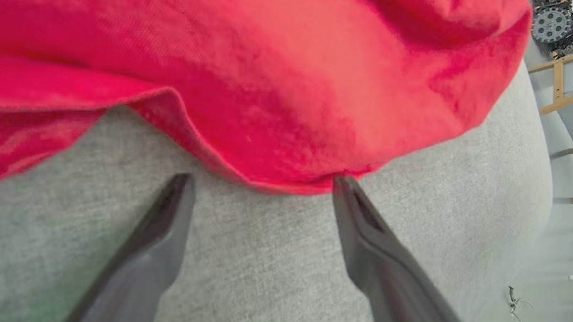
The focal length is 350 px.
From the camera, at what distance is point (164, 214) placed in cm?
8.4

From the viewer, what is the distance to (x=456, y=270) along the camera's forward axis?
22.1cm

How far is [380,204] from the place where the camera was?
16.8 centimetres

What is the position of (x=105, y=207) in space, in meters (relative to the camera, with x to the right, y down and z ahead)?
(-0.047, 0.012, 0.086)

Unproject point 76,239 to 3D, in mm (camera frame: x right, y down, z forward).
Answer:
(-52, 19, 80)

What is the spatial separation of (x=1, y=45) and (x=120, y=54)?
0.075 ft

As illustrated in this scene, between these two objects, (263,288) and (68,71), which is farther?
(263,288)

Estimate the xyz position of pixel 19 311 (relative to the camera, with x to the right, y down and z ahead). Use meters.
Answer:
(-0.060, 0.034, 0.070)

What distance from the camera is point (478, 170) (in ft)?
0.85

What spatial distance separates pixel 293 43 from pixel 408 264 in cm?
6.5

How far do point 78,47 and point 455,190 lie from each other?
222 mm

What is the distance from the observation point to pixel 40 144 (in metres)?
0.07

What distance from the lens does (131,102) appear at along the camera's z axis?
9.0 centimetres

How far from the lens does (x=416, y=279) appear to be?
7.2cm

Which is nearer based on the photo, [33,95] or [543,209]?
[33,95]

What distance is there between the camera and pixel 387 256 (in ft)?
0.25

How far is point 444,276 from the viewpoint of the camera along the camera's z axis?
8.24 inches

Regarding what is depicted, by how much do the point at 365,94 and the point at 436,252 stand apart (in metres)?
0.12

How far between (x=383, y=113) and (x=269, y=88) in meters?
0.06

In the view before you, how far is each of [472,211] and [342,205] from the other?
18.4 cm

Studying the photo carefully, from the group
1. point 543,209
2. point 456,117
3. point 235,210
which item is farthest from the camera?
point 543,209

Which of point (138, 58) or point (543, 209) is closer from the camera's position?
point (138, 58)

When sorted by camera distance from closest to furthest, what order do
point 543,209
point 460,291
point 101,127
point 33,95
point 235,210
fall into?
point 33,95 → point 101,127 → point 235,210 → point 460,291 → point 543,209
